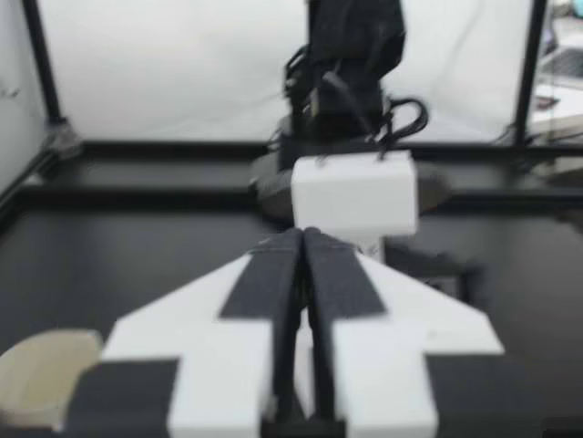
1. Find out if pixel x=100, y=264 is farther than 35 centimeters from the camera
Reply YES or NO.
YES.
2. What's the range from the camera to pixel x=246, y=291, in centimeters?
7.9 centimeters.
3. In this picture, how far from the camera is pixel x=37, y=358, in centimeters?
42.9 centimeters.
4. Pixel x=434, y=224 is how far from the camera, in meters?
0.734 meters.
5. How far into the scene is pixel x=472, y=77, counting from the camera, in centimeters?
93.5 centimeters.
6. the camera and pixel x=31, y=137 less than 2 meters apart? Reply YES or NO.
YES.
